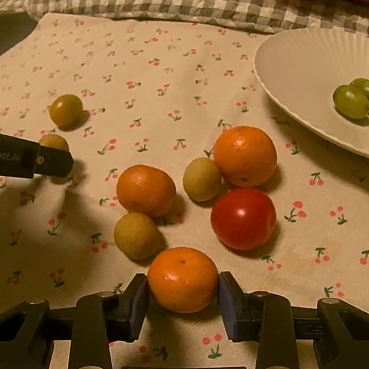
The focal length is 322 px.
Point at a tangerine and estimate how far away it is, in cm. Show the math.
Location: (182, 279)
Opposite edges: (182, 247), (182, 313)
Size in pixels = 313 - 247 = 66 px
Actual size ~ 2.8 cm
Depth = focal length * actual size / size in pixels = 322 * 2.8 / 66 = 13.7 cm
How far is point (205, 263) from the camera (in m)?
0.129
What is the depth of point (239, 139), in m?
0.195
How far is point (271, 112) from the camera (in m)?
0.258
